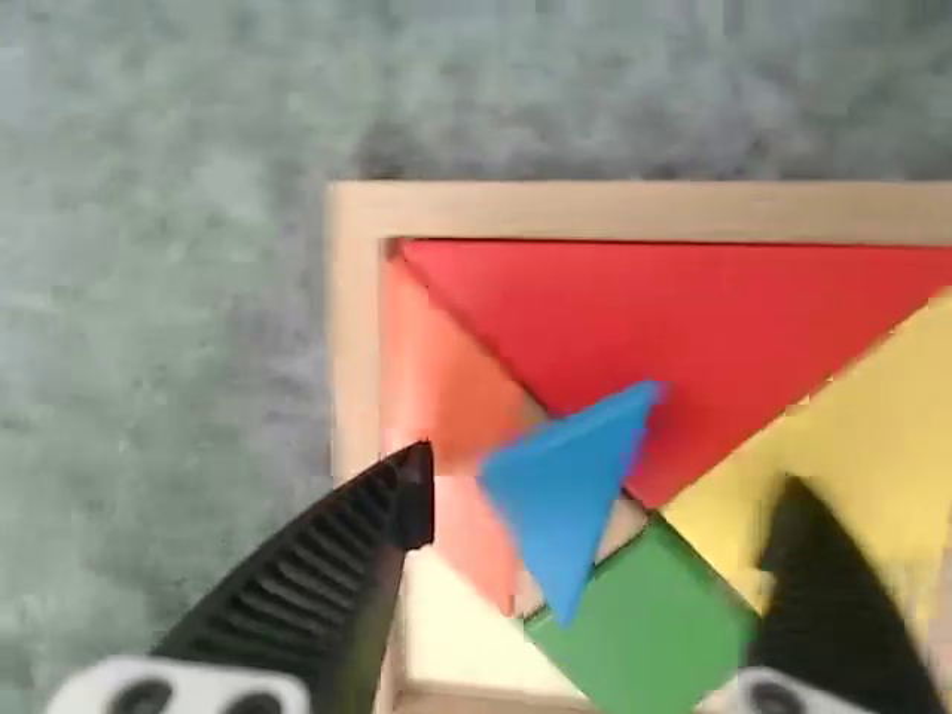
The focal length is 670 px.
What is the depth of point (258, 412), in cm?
14.8
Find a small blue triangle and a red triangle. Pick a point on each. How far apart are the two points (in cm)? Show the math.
Small blue triangle: pixel (554, 482), depth ≈ 12.2 cm
Red triangle: pixel (745, 327), depth ≈ 11.4 cm
Gap across the image ≈ 4.2 cm
Depth gap = 12.2 − 11.4 = 0.8 cm
Total distance = √(gap across the image² + depth gap²) = √(4.2² + 0.8²) = 4.3 cm
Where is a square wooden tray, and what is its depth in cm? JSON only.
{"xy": [372, 214], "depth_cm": 12.3}
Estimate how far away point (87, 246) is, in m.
0.147
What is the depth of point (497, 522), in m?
0.132
